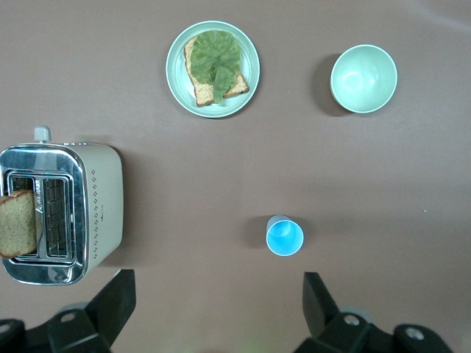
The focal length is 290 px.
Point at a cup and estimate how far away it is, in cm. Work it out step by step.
Pixel: (285, 237)
Opposite edges: (266, 235), (303, 235)
Size in pixels = 303 − 266 = 37 px
Actual size ≈ 8.4 cm
Distance from the camera = focal length × actual size ÷ size in pixels = 290 × 8.4 ÷ 37 = 65.8 cm
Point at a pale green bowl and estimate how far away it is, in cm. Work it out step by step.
Pixel: (363, 76)
Opposite edges: (330, 78), (397, 78)
Size in pixels = 397 − 330 = 67 px
Actual size ≈ 13.3 cm
Distance from the camera = focal length × actual size ÷ size in pixels = 290 × 13.3 ÷ 67 = 57.6 cm
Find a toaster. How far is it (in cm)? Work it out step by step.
Pixel: (74, 179)
Opposite edges: (61, 143), (61, 284)
Size in pixels = 284 − 143 = 141 px
Actual size ≈ 25.5 cm
Distance from the camera = focal length × actual size ÷ size in pixels = 290 × 25.5 ÷ 141 = 52.4 cm
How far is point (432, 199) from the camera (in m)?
0.663
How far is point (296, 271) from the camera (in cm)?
68.6
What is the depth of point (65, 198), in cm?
48.5
